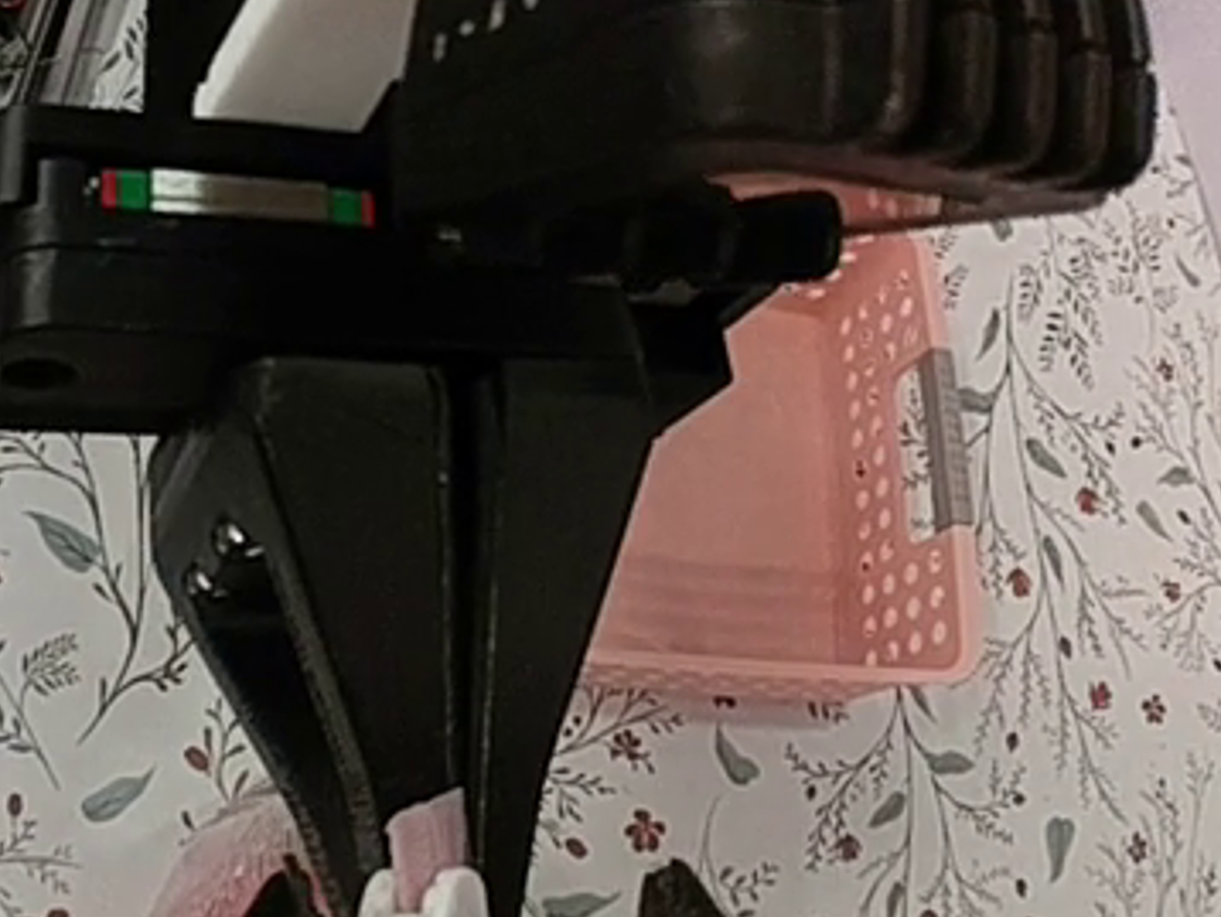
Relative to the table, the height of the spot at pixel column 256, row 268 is 33.5 centimeters.
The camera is 43.6 centimeters above the table.
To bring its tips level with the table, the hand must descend 33.3 centimeters.
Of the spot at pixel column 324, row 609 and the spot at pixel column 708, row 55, the spot at pixel column 324, row 609 is lower.
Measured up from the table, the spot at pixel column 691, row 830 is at 0.0 centimeters.
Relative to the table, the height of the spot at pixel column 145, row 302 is 33.6 centimeters.
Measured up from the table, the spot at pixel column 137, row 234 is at 33.8 centimeters.
